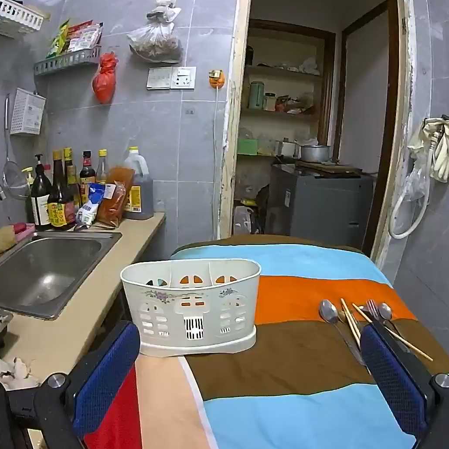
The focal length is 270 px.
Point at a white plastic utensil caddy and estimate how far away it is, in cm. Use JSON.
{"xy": [188, 306], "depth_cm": 32.4}
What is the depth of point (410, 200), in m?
0.910
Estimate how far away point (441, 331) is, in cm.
82.7
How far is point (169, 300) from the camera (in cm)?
31.6
